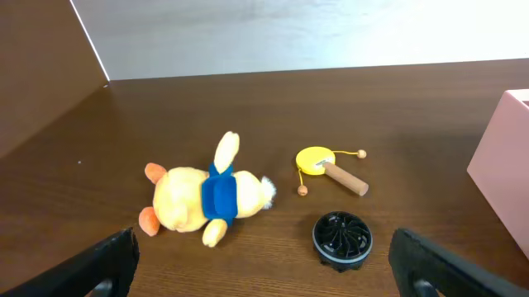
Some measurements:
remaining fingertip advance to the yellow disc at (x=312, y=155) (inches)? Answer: about 9.4 in
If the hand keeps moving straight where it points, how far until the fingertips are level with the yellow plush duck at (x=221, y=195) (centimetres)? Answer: about 14.5 cm
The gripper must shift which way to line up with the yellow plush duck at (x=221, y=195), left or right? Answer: left
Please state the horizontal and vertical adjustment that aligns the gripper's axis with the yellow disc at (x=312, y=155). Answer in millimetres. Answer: 61 mm to the right; 88 mm down
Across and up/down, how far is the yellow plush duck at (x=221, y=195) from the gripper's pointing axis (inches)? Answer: 1.7 in to the left; 3.3 in down
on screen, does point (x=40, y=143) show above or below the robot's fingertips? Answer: above
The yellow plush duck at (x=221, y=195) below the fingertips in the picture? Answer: no
